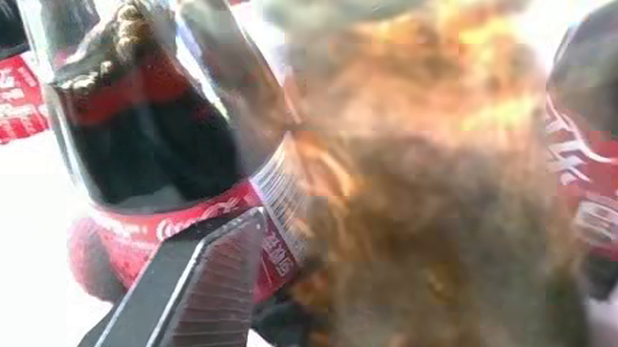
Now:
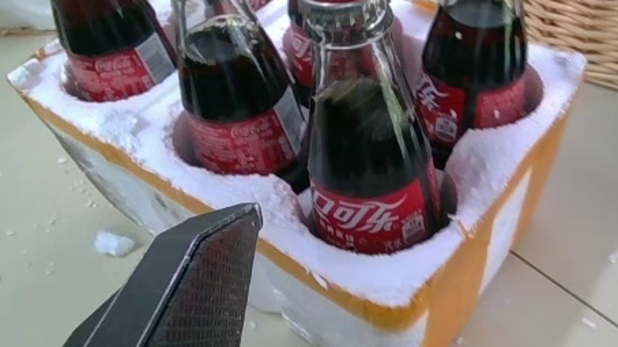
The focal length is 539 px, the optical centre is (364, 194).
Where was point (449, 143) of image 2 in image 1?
[603, 251]
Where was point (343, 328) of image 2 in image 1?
out of view
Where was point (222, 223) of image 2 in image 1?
on the gripper
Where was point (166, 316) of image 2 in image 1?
on the gripper
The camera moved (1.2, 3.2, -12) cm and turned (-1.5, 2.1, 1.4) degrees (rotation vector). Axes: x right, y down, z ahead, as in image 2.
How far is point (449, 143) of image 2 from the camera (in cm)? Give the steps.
Match in image 1: (603, 251)
Lens distortion: small
With the camera's turn undone = (603, 251) rotated by (1.5, -2.1, -1.4) degrees = (580, 230)
Disparity in x = 580 - 449 = 131 px
Pixels from centre = 580 - 364 = 216 px
Depth = (focal length × move right - pixels from centre × move ahead) / disparity = (539 × 1.2 - 216 × (-12)) / 131 = (646.8 - (-2592)) / 131 = 3238.8 / 131 = 24.7 cm
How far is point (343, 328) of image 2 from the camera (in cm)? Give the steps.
Match in image 1: out of view, so can't triangulate
Estimated depth ≈ 21.2 cm
